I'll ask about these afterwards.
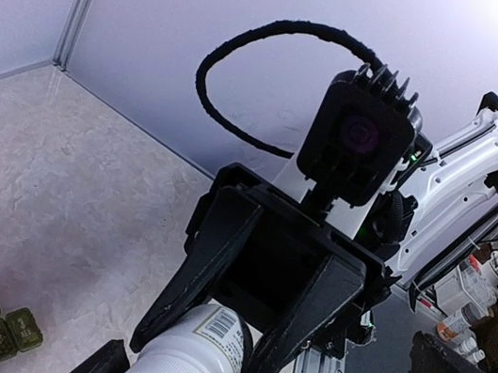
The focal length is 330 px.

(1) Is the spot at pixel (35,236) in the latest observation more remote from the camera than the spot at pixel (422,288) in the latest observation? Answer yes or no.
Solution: No
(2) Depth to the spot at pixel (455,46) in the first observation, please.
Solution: Close to 48.3 cm.
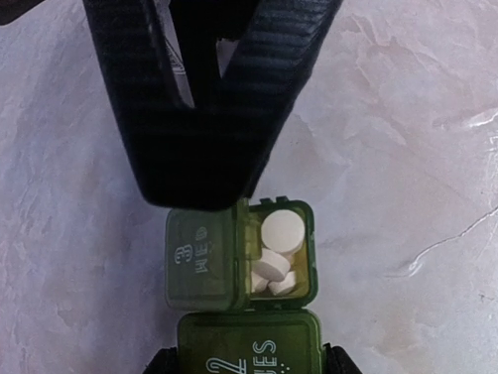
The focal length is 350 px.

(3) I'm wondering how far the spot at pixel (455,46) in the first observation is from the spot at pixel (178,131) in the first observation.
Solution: My estimate is 58.7 cm.
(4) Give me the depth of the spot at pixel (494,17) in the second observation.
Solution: Depth: 14.1 cm.
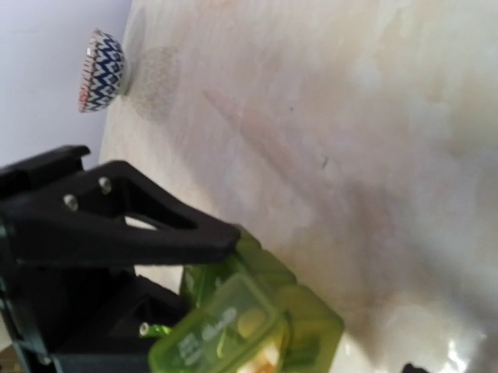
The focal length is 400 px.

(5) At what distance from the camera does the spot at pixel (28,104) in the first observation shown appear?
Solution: Around 49.8 cm.
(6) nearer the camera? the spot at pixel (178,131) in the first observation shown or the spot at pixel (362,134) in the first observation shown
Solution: the spot at pixel (362,134) in the first observation shown
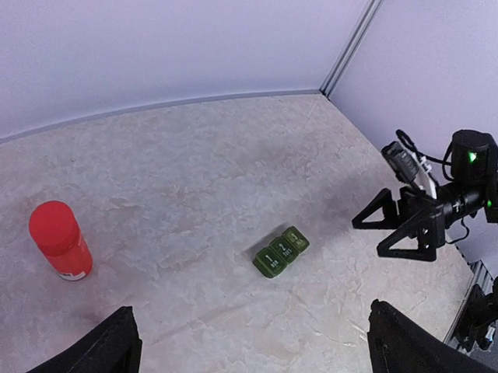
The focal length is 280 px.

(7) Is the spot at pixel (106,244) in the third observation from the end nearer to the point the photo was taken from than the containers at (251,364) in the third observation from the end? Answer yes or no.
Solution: No
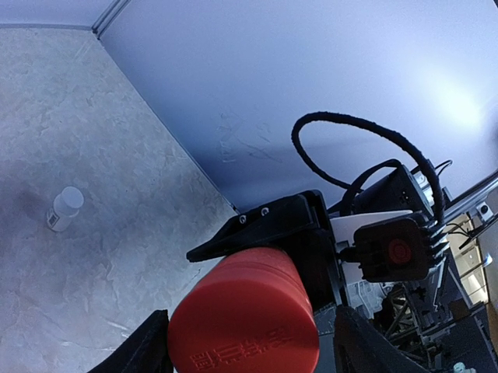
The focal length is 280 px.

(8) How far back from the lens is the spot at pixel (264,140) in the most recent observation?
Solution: It's roughly 68.5 cm from the lens.
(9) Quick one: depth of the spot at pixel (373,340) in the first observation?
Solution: Depth: 53.5 cm.
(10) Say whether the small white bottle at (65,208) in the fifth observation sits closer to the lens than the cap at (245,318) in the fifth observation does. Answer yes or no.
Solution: No
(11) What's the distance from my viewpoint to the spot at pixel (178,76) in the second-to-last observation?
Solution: It's 54.5 cm away.
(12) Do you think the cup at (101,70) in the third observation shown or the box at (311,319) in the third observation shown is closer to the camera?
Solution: Going with the box.
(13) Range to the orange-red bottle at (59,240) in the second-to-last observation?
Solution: 21.4 cm or so.
